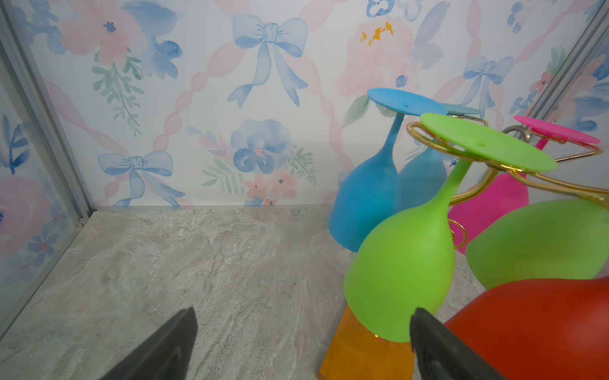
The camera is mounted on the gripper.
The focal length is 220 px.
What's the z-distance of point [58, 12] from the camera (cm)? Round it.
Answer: I'd estimate 35 cm.
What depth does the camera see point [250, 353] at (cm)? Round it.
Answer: About 33 cm from the camera.
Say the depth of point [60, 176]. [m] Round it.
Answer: Roughly 0.44 m.
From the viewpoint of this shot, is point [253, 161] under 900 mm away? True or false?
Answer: True.
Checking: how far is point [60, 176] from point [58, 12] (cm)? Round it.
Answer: That's roughly 27 cm.
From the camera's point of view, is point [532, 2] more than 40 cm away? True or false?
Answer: True.
